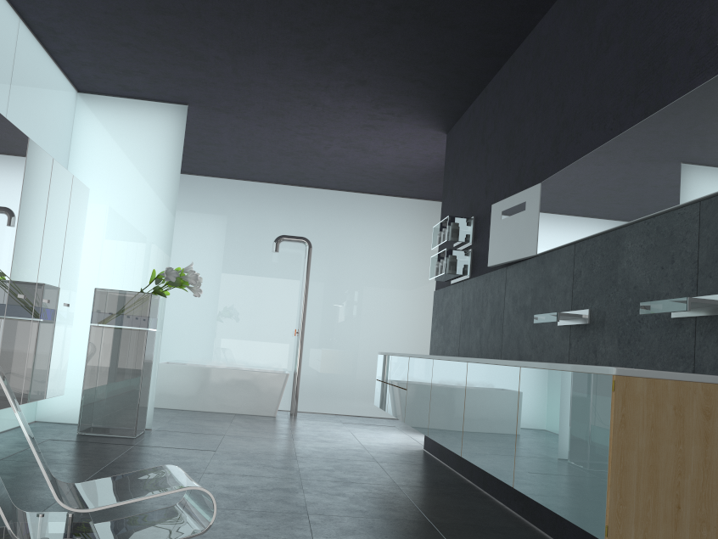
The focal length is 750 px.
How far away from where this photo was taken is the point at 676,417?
8.05 ft

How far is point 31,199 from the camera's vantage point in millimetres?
6355

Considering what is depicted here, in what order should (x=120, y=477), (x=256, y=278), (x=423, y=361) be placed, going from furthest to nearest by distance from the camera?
1. (x=256, y=278)
2. (x=423, y=361)
3. (x=120, y=477)

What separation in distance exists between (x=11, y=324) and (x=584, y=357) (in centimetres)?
451

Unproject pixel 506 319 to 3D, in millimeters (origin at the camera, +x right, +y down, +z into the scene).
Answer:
(1182, 402, 6036)

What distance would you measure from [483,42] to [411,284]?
676cm

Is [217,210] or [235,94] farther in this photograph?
[217,210]

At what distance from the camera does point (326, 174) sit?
38.8 ft

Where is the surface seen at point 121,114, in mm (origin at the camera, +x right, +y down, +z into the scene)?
(-2761, -1808, 8775)

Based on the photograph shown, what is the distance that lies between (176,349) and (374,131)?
5.30m

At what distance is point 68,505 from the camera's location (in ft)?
11.4

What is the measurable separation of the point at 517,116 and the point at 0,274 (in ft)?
14.2

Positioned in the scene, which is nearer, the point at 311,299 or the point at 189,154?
the point at 189,154

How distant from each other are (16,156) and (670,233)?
4.83m

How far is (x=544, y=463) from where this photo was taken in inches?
117

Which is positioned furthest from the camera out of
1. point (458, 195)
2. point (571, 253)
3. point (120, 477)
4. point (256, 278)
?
point (256, 278)

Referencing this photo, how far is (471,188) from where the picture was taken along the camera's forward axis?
769 cm

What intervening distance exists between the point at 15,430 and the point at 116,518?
12.4 ft

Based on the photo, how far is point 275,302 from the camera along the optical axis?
1257 cm

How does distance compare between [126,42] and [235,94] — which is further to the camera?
[235,94]

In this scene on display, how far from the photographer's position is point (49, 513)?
3961 millimetres

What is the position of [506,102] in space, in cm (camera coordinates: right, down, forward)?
(131, -149, 672)

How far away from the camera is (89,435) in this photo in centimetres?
759
